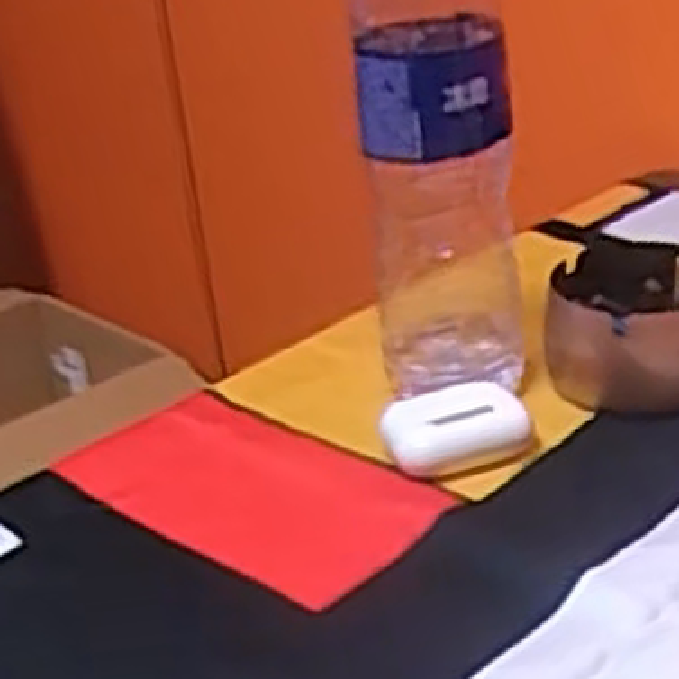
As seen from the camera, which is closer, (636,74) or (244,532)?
(244,532)

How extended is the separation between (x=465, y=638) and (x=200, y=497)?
0.496 ft

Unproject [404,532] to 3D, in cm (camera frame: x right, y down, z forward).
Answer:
(2.6, 7.6, 55.8)

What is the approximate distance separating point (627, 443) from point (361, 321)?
171 mm

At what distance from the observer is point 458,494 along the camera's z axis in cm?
57.5

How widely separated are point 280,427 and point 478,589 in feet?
0.51

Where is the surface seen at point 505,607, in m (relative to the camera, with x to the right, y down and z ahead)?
(0.059, 0.095, 0.499)

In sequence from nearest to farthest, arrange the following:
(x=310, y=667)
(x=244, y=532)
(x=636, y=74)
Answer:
(x=310, y=667)
(x=244, y=532)
(x=636, y=74)

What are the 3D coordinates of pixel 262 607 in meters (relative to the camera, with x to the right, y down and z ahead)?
(-0.028, 0.098, 0.522)

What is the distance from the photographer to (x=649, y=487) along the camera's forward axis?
557 mm

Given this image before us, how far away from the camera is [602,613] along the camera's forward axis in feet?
1.62

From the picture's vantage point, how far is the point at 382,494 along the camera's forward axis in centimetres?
57.7

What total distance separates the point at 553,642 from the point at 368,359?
230mm

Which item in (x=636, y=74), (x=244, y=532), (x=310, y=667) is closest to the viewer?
(x=310, y=667)

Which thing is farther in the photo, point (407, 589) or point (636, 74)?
point (636, 74)

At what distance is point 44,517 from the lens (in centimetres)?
60.0

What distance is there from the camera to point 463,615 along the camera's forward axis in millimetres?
498

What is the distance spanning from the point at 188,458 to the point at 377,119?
16.5cm

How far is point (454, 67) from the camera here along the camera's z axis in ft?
1.86

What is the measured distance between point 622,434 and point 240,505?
6.52 inches

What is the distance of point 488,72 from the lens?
57.8cm

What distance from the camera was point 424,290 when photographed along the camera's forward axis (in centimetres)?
74.9
